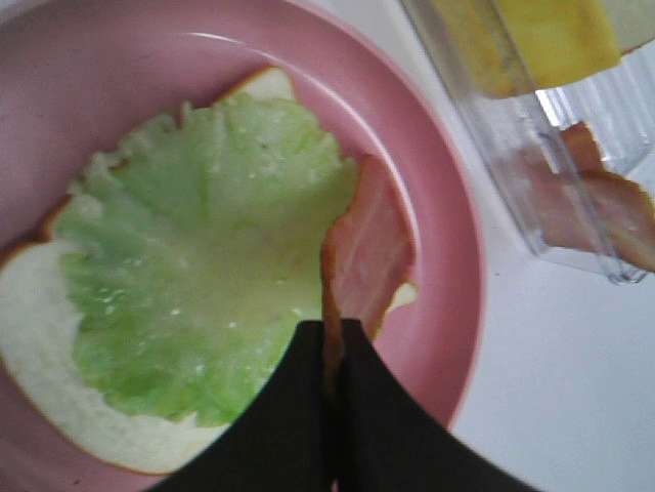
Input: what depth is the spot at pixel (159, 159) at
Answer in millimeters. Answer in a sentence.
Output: Looking through the camera, the spot at pixel (159, 159) is about 162 mm away.
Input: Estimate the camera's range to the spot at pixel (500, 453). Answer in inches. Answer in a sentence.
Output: The spot at pixel (500, 453) is at a depth of 10.2 in.
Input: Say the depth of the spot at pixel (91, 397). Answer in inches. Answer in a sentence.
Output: From where the picture was taken, the spot at pixel (91, 397) is about 6.3 in away.
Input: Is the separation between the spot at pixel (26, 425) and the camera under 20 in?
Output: yes
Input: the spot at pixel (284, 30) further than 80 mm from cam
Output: yes
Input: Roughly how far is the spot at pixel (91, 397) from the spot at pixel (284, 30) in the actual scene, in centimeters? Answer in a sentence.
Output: The distance separating the spot at pixel (91, 397) and the spot at pixel (284, 30) is roughly 14.0 cm.
